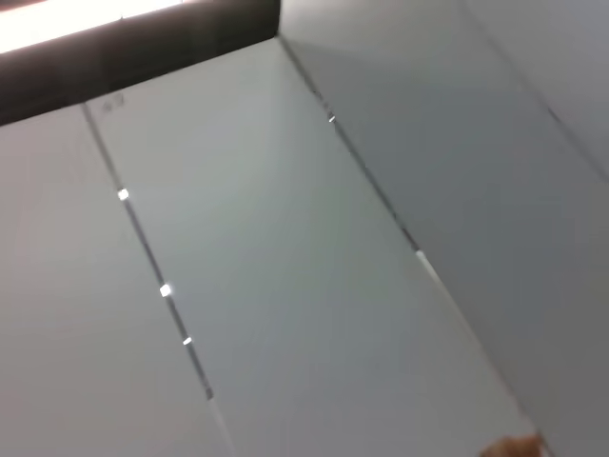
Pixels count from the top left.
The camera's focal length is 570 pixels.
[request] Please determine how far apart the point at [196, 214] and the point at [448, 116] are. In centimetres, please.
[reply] About 44.0 centimetres.
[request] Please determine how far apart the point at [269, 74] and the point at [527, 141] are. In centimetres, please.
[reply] About 56.1 centimetres.
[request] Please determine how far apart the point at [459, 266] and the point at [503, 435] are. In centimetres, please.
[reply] About 25.1 centimetres.
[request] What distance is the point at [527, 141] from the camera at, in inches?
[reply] Close to 26.0 inches.
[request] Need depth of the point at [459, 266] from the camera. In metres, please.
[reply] 0.860 metres, roughly.
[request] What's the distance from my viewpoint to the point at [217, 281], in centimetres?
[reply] I'd say 91.5 centimetres.
